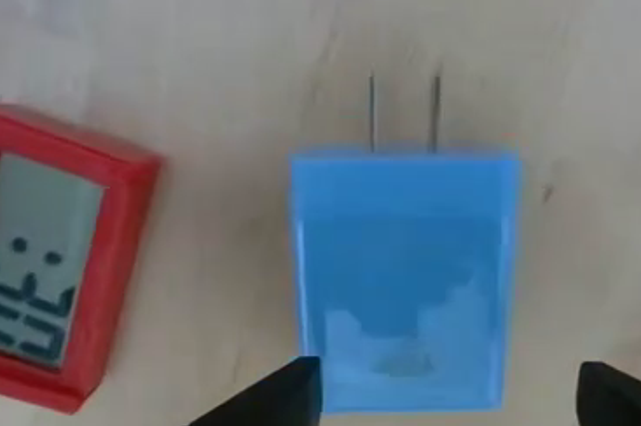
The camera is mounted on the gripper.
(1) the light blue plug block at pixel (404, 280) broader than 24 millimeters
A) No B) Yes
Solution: B)
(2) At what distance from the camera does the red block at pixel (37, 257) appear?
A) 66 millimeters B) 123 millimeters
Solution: B)
